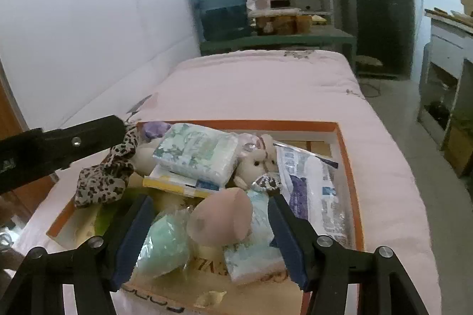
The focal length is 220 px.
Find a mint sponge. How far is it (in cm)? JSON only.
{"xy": [163, 244], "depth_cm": 15.4}
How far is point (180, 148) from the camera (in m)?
0.211
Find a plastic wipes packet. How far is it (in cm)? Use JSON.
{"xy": [313, 192], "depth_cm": 16.6}
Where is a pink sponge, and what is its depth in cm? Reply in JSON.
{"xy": [222, 217], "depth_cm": 13.7}
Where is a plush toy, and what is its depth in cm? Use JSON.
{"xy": [257, 160], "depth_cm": 20.6}
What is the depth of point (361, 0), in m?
1.308
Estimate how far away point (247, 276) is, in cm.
13.7
